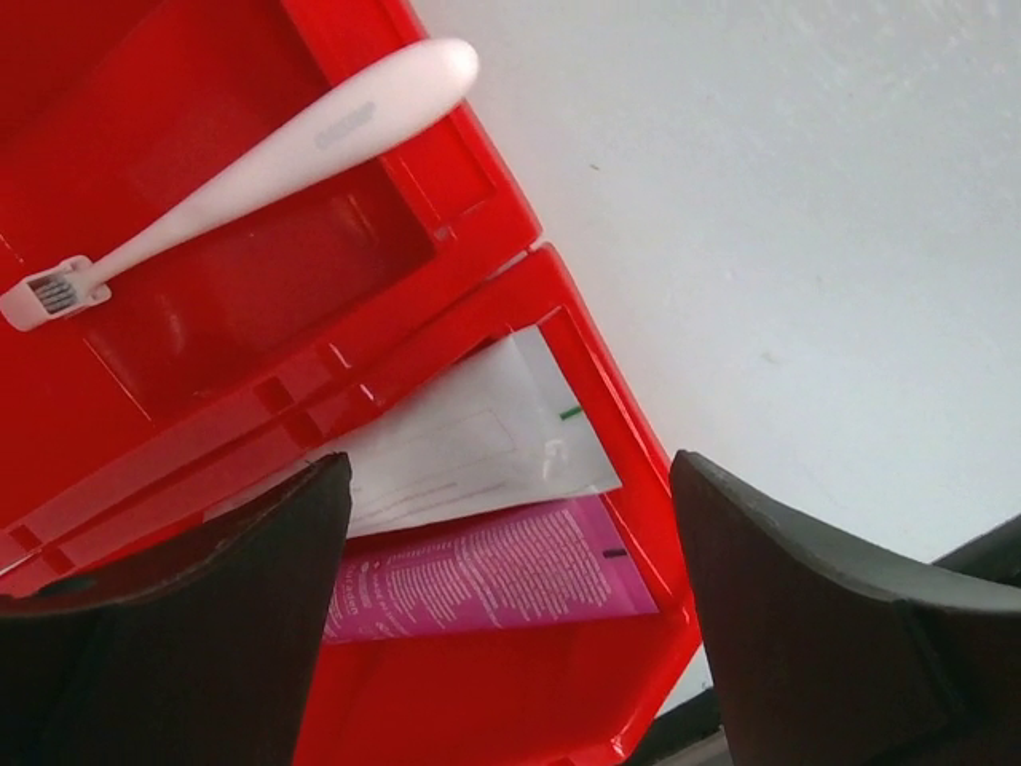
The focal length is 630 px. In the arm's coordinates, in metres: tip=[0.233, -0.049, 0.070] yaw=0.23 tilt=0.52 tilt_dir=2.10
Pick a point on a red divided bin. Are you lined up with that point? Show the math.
Red divided bin: at (260, 342)
Spot straight below the gripper: (514, 444)
Error right in the picture ≈ -0.097 m
Error up in the picture ≈ 0.006 m
Picture right, in the arm's axes = (cos(yaw), sin(yaw)) = (cos(0.23), sin(0.23)) = (0.974, 0.228)
Picture up, in the arm's axes = (-sin(yaw), cos(yaw)) = (-0.228, 0.974)
Move = error right × picture right + error up × picture up = -0.097 × (0.974, 0.228) + 0.006 × (-0.228, 0.974) = (-0.096, -0.016) m
New position = tip + move = (0.233, -0.049) + (-0.096, -0.016) = (0.137, -0.065) m
Length of the move = √((-0.096)² + (-0.016)²) = 0.097 m
Lined up (within 0.02 m)? 0.097 ≥ 0.02, so no
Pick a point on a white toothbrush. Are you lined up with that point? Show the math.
White toothbrush: at (409, 88)
Spot straight below the gripper: (514, 444)
Error right in the picture ≈ -0.021 m
Error up in the picture ≈ 0.081 m
Picture right, in the arm's axes = (cos(yaw), sin(yaw)) = (cos(0.23), sin(0.23)) = (0.974, 0.228)
Picture up, in the arm's axes = (-sin(yaw), cos(yaw)) = (-0.228, 0.974)
Move = error right × picture right + error up × picture up = -0.021 × (0.974, 0.228) + 0.081 × (-0.228, 0.974) = (-0.039, 0.074) m
New position = tip + move = (0.233, -0.049) + (-0.039, 0.074) = (0.194, 0.025) m
Length of the move = √((-0.039)² + 0.074²) = 0.084 m
Lined up (within 0.02 m)? 0.084 ≥ 0.02, so no
